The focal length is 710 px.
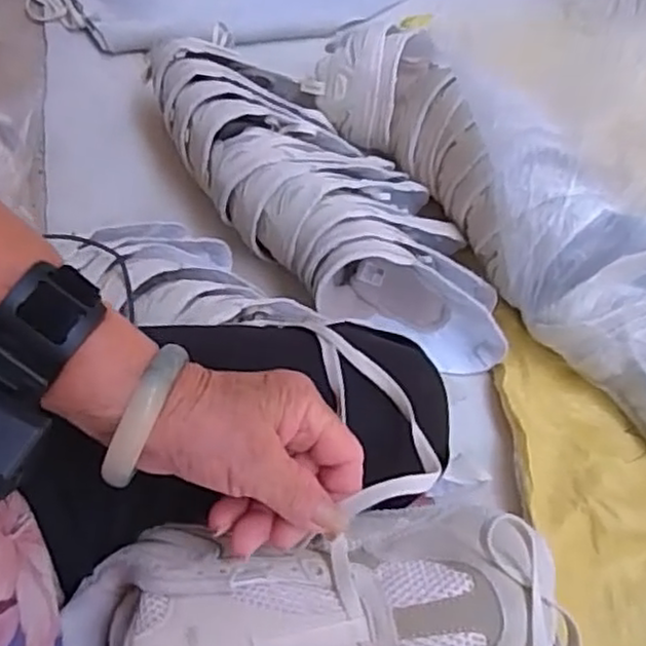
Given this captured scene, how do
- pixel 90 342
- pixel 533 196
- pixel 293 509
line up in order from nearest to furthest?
pixel 90 342, pixel 293 509, pixel 533 196

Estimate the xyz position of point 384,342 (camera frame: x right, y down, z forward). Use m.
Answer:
(0.034, 0.011, 0.434)

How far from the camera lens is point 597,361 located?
824 mm

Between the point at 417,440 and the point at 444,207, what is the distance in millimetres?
558

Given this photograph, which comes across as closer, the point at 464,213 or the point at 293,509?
the point at 293,509

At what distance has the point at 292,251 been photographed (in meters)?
0.83

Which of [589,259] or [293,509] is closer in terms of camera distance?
[293,509]

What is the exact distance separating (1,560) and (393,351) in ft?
0.79

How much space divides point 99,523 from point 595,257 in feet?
2.01

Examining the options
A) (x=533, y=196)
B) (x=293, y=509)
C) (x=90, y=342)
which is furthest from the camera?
(x=533, y=196)

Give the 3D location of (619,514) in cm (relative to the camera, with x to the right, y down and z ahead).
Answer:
(30.0, 19.8, 78.9)

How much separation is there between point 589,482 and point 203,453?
62.1 centimetres

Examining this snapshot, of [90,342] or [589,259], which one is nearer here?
[90,342]

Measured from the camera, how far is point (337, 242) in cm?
78.0

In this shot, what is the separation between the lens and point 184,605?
318 millimetres

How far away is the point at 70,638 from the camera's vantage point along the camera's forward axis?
13.26 inches

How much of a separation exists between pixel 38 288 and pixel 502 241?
61.8cm

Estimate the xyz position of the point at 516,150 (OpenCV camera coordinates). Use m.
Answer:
(0.200, -0.185, 0.794)

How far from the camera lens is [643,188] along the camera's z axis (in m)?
0.82

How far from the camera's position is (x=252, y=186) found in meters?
0.81

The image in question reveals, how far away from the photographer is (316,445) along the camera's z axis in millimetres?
329

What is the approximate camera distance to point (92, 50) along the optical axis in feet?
3.38

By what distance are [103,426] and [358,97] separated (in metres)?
0.70
